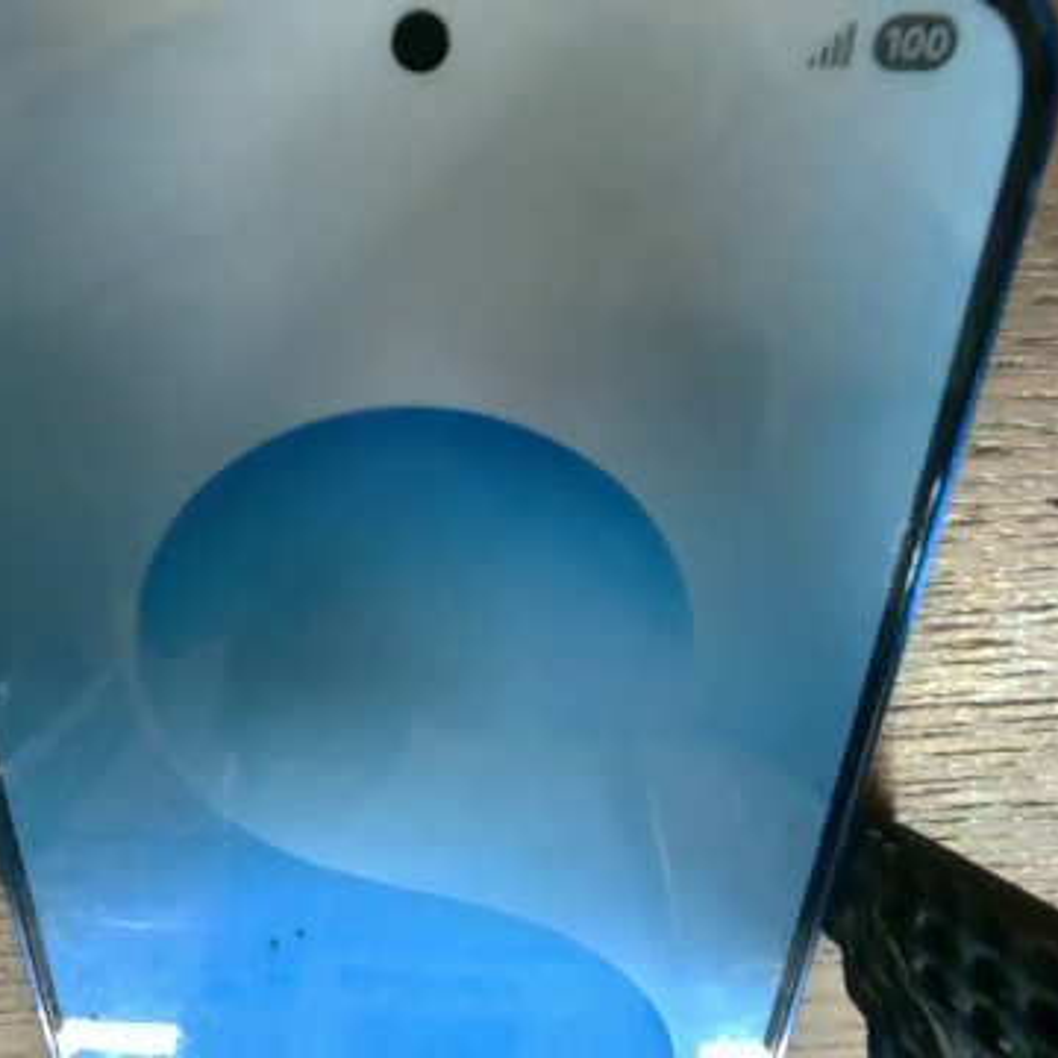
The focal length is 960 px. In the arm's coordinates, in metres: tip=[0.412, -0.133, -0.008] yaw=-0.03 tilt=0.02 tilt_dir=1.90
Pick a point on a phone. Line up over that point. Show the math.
Phone: at (427, 324)
Where the gripper would land: (404, 867)
Offset right in the picture ≈ 0.002 m
Offset up in the picture ≈ 0.056 m
Picture right, in the arm's axes = (cos(yaw), sin(yaw)) = (cos(-0.03), sin(-0.03)) = (1.000, -0.030)
Picture up, in the arm's axes = (-sin(yaw), cos(yaw)) = (0.030, 1.000)
Move = offset right * picture right + offset up * picture up = 0.002 * (1.000, -0.030) + 0.056 * (0.030, 1.000) = (0.004, 0.056) m
New position = tip + move = (0.412, -0.133) + (0.004, 0.056) = (0.416, -0.077) m
Length of the move = sqrt(0.004^2 + 0.056^2) = 0.056 m
Lined up before the move (within 0.02 m)? 0.056 >= 0.02, so no
